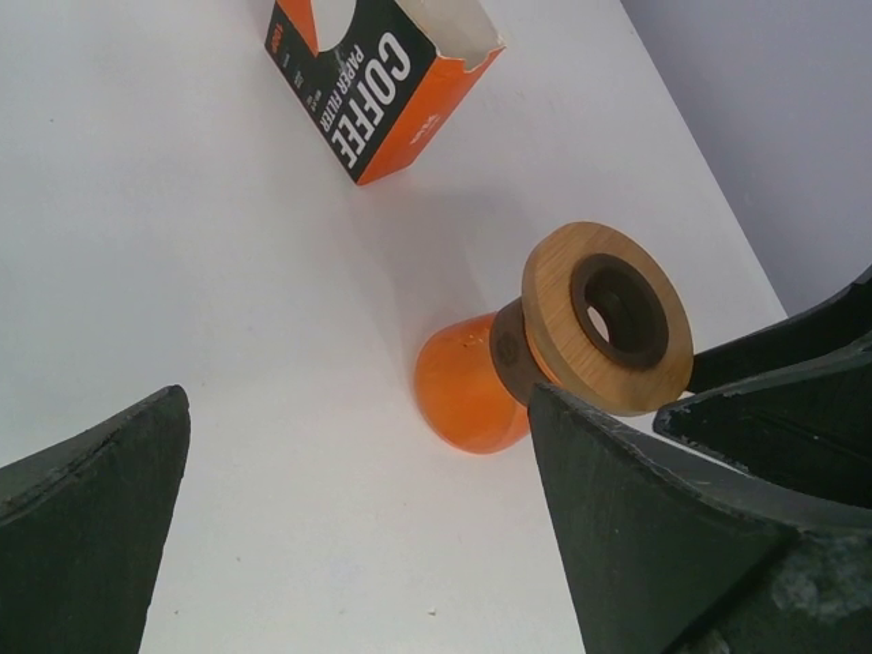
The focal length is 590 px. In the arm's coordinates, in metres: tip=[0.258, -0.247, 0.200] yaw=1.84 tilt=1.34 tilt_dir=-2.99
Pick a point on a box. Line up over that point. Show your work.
Box: pixel (380, 87)
Spot straight below the gripper: (205, 503)
Error right in the image ≈ 0.062 m
Error up in the image ≈ 0.237 m
Image right, in the arm's axes = (cos(yaw), sin(yaw)) = (cos(1.84), sin(1.84)) = (-0.266, 0.964)
Image up, in the arm's axes = (-sin(yaw), cos(yaw)) = (-0.964, -0.266)
Move = error right * image right + error up * image up = 0.062 * (-0.266, 0.964) + 0.237 * (-0.964, -0.266) = (-0.245, -0.003) m
Target = tip + move = (0.258, -0.247) + (-0.245, -0.003) = (0.013, -0.250) m
Distance to move = sqrt((-0.245)^2 + (-0.003)^2) = 0.245 m
Lined up before the move (within 0.02 m)? 0.245 >= 0.02, so no
